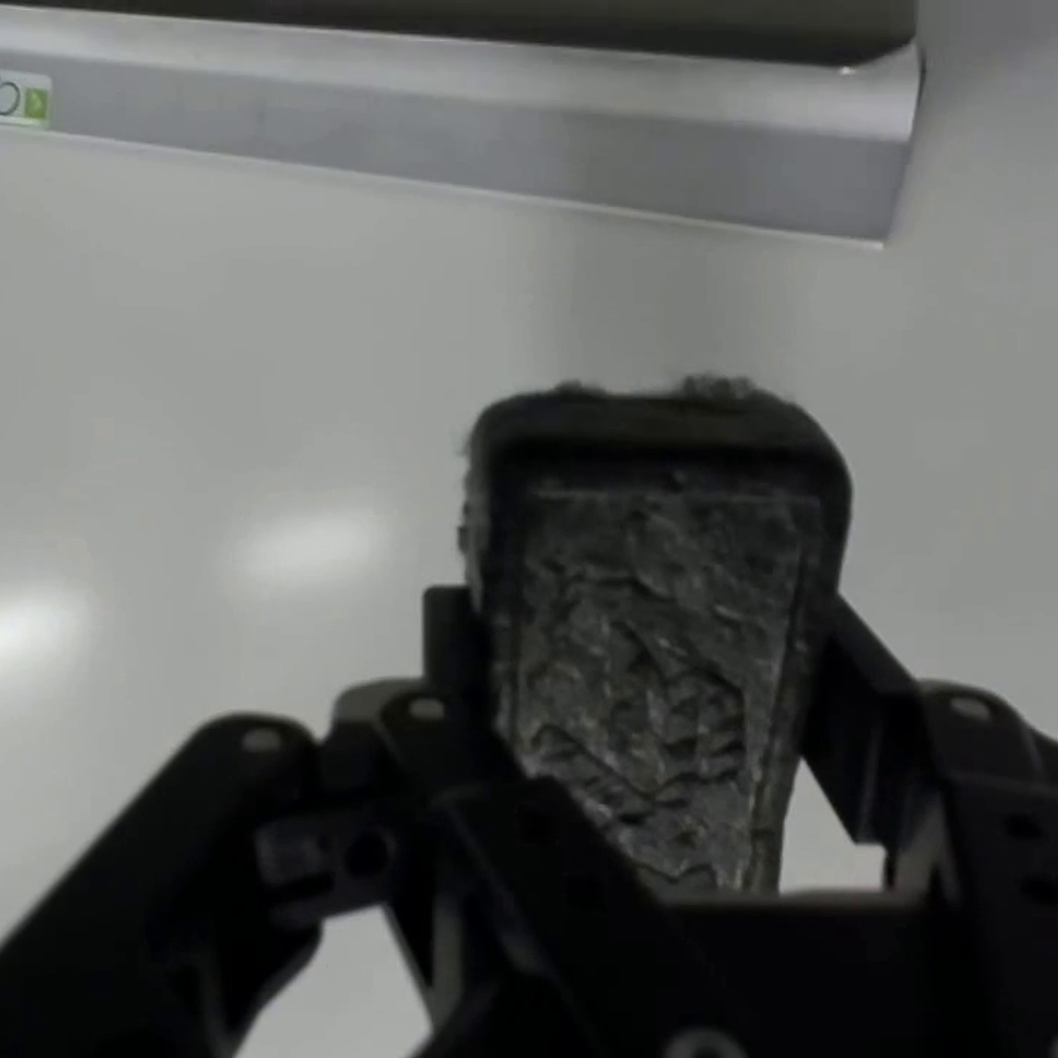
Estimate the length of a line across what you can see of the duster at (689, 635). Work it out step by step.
Physical size ≈ 4.5 cm
Opposite edges: (477, 613), (817, 649)
Size in the image = sqrt((817 - 477)^2 + (649 - 613)^2) = 342 px
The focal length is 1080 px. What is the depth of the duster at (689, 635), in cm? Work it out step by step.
Distance = focal length * physical size / size in the image = 1080 * 4.5 / 342 = 14.2 cm
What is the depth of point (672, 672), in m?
0.144
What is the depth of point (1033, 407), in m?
0.234
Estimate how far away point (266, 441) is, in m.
0.319
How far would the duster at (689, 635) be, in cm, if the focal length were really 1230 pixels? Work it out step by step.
Distance = focal length * physical size / size in the image = 1230 * 4.5 / 342 = 16.2 cm
